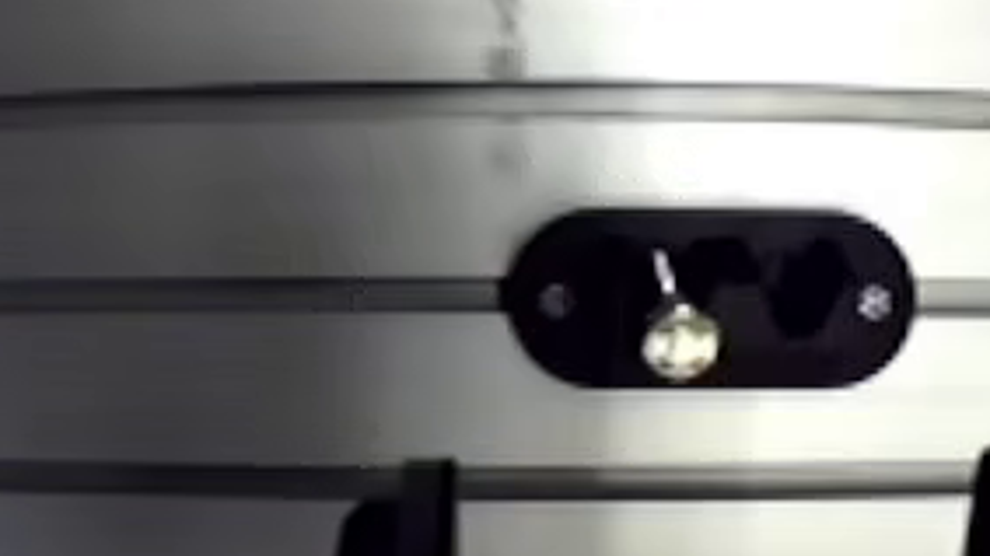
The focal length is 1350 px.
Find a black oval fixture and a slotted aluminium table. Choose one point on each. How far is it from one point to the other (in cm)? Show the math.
Black oval fixture: at (715, 302), depth: about 32.3 cm
Slotted aluminium table: at (61, 180), depth: about 34.2 cm
Difference in the image plane: about 17.1 cm
Depth difference = 34.2 - 32.3 = 1.9 cm
Total distance = sqrt(difference in the image plane^2 + depth difference^2) = sqrt(17.1^2 + 1.9^2) = 17.2 cm
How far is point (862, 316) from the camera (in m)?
0.332
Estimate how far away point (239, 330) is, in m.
0.348
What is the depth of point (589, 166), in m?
0.338
